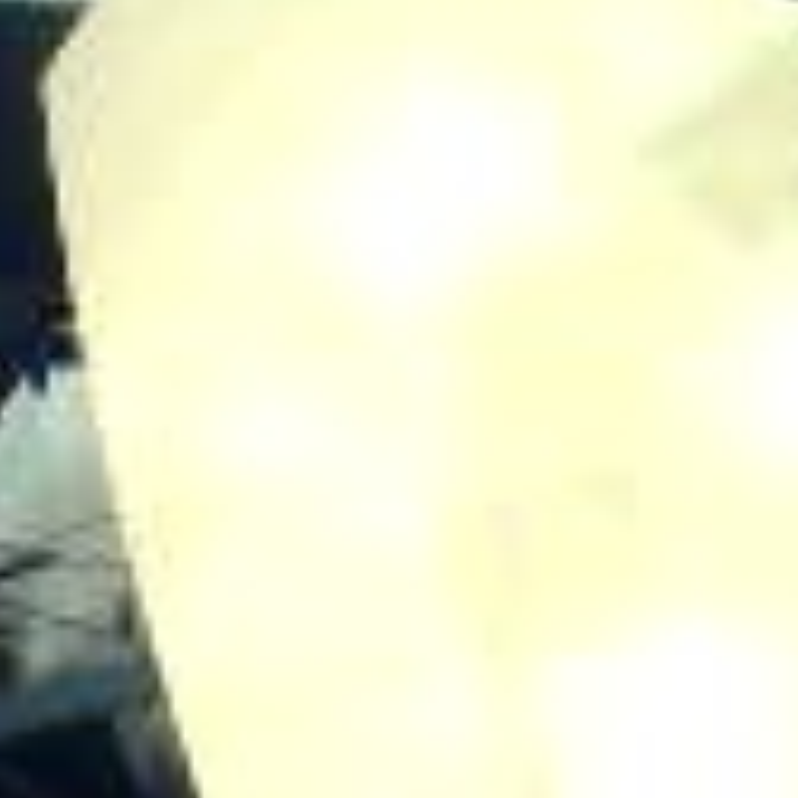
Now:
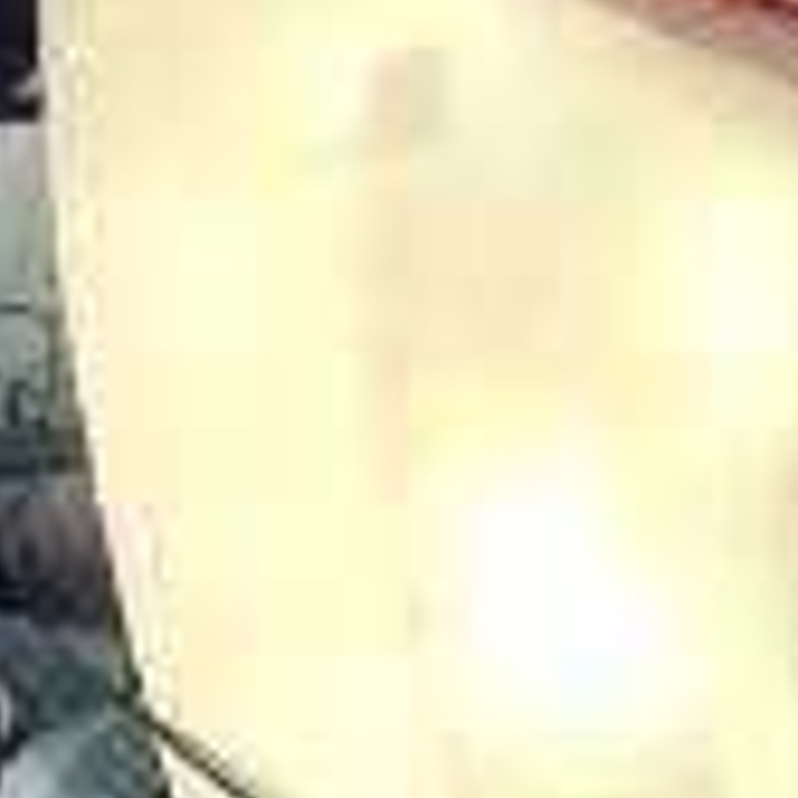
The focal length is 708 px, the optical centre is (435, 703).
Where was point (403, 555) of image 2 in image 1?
out of view
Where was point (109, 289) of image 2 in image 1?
[220, 721]
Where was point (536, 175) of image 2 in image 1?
[783, 712]
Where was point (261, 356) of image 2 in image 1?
out of view
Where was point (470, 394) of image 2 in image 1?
out of view
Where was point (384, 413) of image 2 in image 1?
out of view
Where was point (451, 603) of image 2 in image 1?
out of view
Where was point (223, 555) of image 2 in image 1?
out of view
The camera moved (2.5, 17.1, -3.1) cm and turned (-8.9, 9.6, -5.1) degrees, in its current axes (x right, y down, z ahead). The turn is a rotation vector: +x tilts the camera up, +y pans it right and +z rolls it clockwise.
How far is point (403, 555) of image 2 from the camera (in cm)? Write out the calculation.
Same point in image 1: out of view, so can't triangulate
Depth by eye ≈ 29.2 cm
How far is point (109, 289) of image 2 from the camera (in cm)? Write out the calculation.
Same point in image 1: (220, 721)
Lens distortion: too large to triangulate
Depth by eye ≈ 32.6 cm
